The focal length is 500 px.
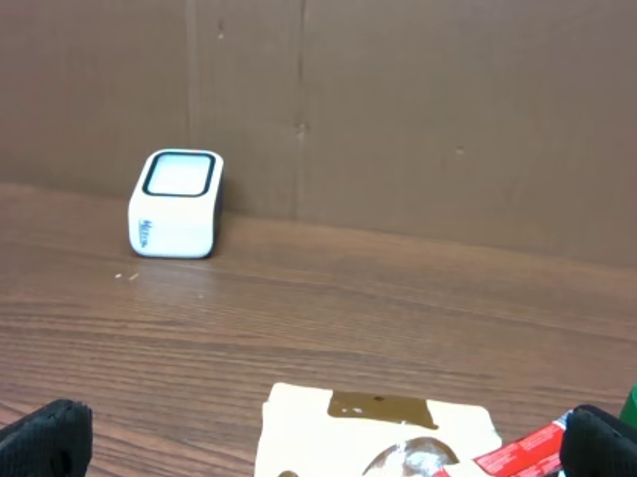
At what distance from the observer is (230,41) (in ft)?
1.927

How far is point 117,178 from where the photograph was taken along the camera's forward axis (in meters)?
0.701

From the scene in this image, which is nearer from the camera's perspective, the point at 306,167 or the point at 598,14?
the point at 598,14

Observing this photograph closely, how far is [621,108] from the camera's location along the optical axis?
1.678ft

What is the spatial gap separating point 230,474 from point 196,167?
0.367 meters

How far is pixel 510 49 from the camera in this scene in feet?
1.694

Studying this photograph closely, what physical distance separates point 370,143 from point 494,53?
6.54 inches

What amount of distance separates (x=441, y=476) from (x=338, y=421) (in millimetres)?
67

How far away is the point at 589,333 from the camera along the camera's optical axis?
0.446 metres

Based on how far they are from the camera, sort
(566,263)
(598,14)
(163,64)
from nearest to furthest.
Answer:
(598,14)
(566,263)
(163,64)

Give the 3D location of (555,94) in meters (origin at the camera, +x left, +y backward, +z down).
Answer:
(-0.254, -0.522, -0.154)

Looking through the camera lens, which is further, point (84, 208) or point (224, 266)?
point (84, 208)

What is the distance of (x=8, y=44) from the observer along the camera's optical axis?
667mm

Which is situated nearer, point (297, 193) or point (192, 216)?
point (192, 216)

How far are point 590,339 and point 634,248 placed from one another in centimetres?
19.2

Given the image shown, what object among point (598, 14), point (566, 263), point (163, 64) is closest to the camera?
point (598, 14)

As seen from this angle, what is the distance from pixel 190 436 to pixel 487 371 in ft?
0.761

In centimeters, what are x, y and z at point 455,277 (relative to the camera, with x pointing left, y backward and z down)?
(-14.9, -53.2, 4.2)

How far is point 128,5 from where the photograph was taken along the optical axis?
601 mm

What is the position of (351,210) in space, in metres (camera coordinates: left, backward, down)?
(-0.043, -0.632, -0.036)

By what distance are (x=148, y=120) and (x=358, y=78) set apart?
285mm

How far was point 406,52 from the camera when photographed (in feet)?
1.781

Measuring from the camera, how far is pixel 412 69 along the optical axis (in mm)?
548
